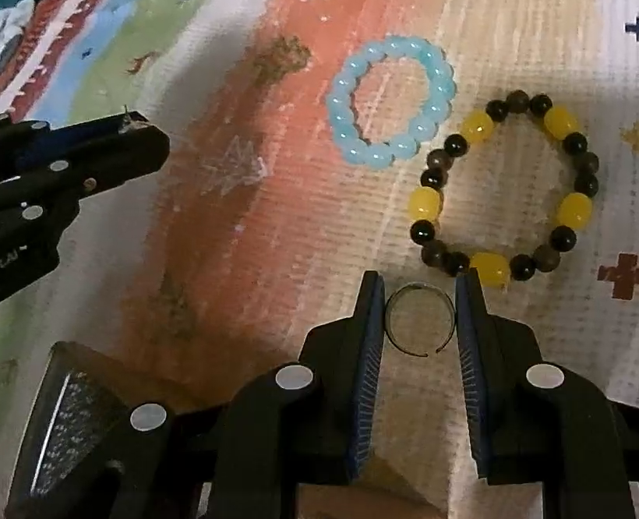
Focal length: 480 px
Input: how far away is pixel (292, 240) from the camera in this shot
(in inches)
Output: 8.4
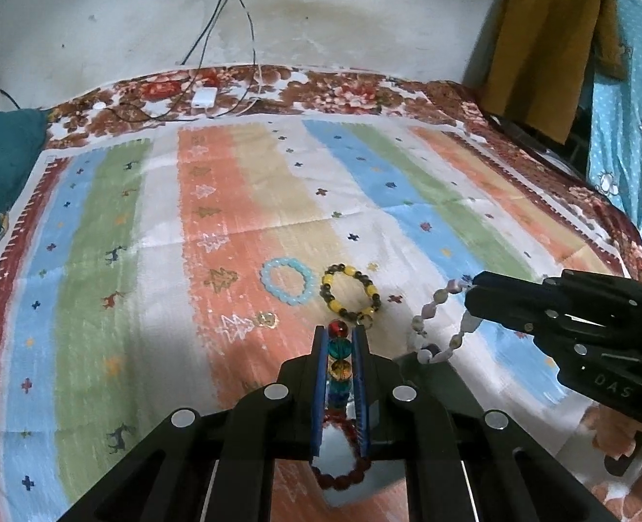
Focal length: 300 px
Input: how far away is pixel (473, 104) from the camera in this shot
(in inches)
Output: 41.3
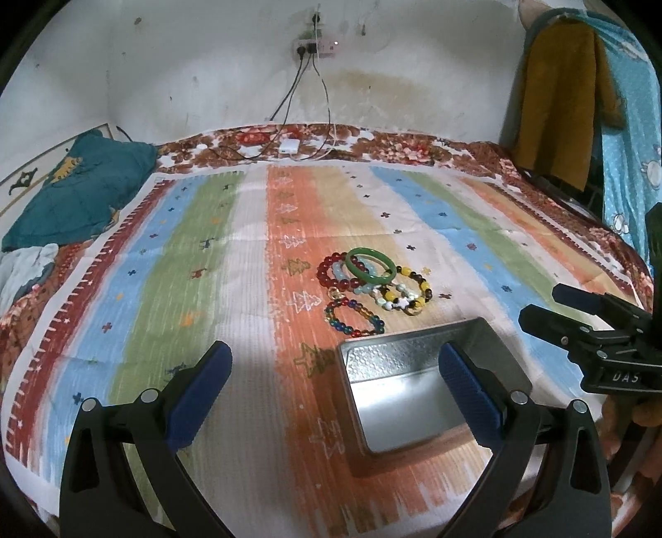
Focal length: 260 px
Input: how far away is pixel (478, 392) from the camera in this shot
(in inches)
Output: 2.7
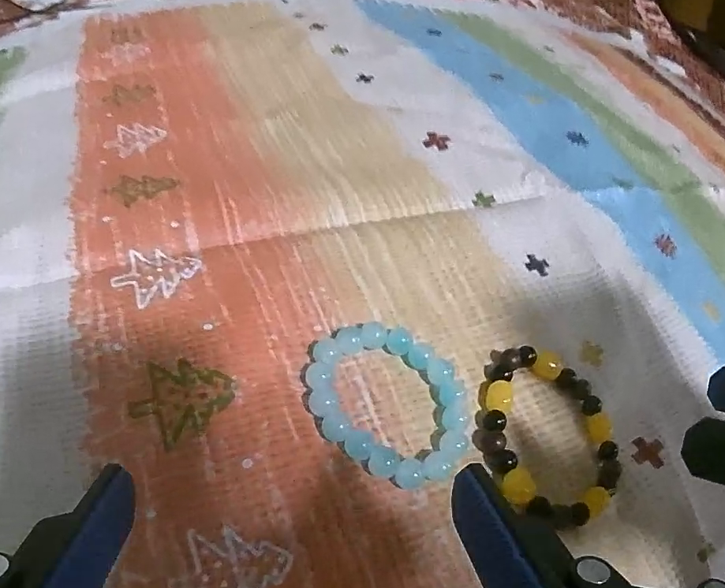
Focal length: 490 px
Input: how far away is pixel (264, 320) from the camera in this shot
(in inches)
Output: 8.1
